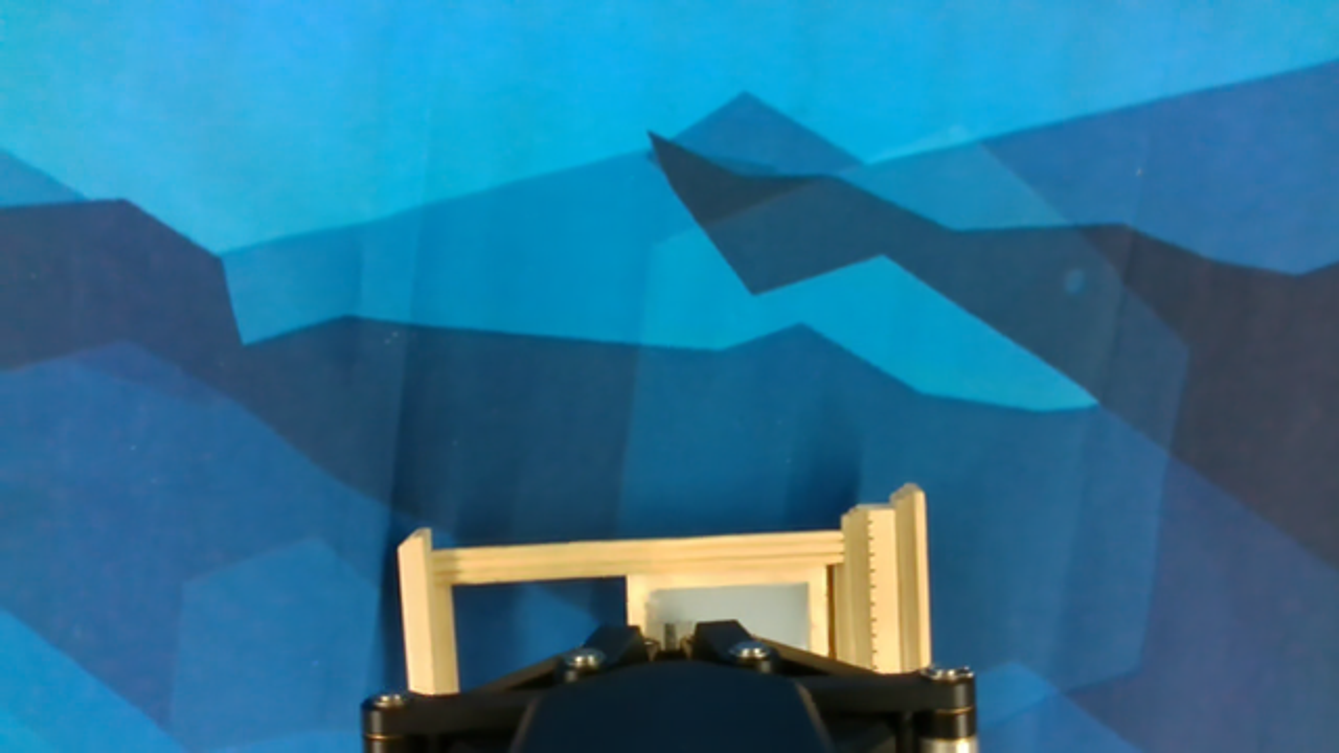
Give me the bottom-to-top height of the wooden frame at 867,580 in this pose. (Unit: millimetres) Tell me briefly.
The wooden frame at 867,580 rises 26 mm from the table.
